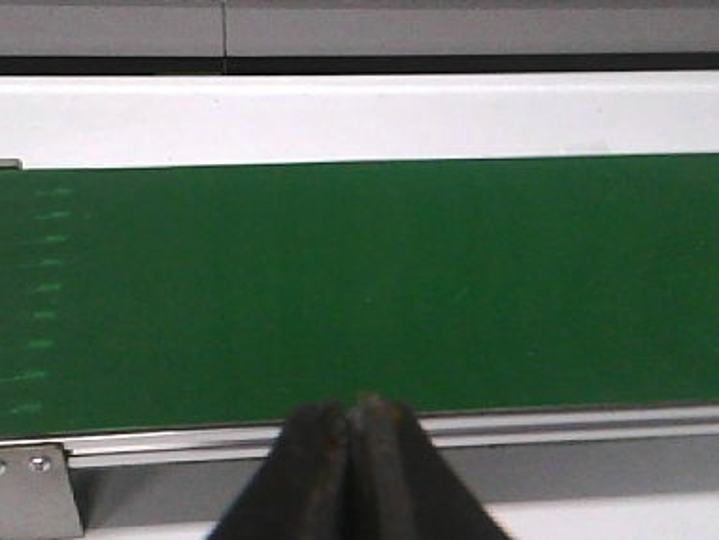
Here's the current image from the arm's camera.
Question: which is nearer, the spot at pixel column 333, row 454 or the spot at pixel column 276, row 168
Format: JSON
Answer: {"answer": "spot at pixel column 333, row 454"}

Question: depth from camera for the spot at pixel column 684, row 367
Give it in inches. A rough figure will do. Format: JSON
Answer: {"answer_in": 15}

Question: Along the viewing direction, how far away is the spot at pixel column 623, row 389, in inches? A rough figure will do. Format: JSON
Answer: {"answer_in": 15}

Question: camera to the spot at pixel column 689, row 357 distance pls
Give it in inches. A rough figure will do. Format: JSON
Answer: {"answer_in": 15}

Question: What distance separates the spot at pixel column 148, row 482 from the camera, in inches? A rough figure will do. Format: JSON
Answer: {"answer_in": 16}

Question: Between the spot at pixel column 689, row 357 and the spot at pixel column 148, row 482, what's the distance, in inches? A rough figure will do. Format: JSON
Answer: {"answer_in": 9}

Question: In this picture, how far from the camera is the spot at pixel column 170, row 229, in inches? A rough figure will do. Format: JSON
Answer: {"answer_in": 16}

